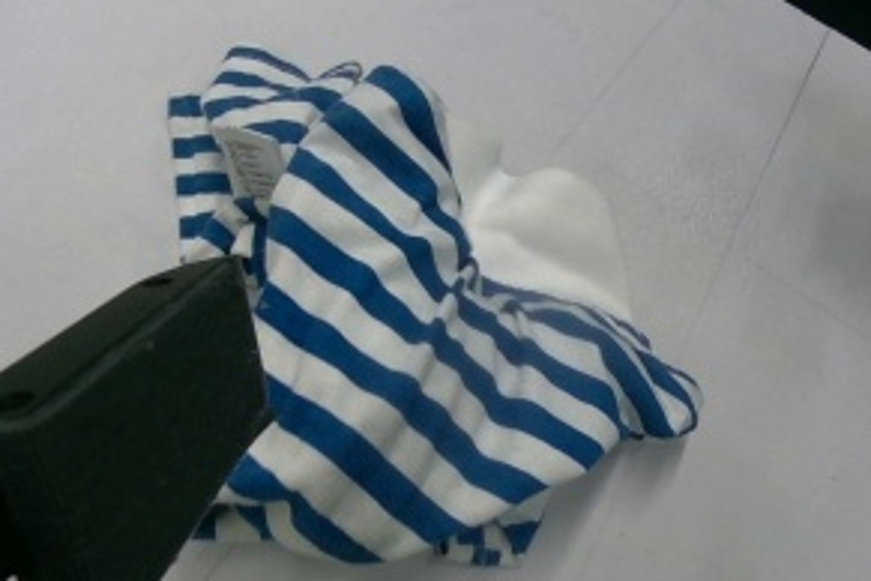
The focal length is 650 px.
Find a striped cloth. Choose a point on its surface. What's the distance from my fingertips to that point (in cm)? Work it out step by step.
Where the fingertips would meet: pixel (564, 313), depth ~ 10.8 cm
Striped cloth: pixel (411, 324), depth ~ 17.3 cm
Ahead = object depth - fingertip depth = 17.3 - 10.8 = 6.5 cm
Right of the fingertips ~ -3.8 cm
Down from the fingertips ~ 0.0 cm
Distance = sqrt(ahead**2 + right**2 + down**2) = sqrt(6.5**2 + (-3.8)**2 + 0.0**2) = 7.5 cm
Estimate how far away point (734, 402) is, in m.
0.26
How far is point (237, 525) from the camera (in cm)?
16.6
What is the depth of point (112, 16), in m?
0.27
